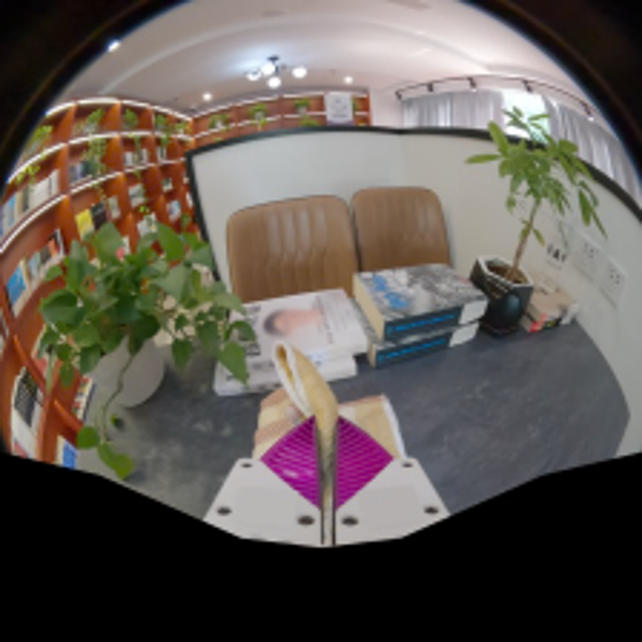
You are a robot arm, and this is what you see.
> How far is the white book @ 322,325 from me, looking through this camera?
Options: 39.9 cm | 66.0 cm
39.9 cm
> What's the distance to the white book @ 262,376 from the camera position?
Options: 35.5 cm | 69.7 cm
35.5 cm
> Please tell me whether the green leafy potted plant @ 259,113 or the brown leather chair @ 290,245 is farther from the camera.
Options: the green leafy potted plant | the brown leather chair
the green leafy potted plant
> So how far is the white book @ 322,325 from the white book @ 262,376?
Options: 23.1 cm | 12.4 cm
12.4 cm
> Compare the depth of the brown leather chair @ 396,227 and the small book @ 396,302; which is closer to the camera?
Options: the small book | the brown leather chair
the small book
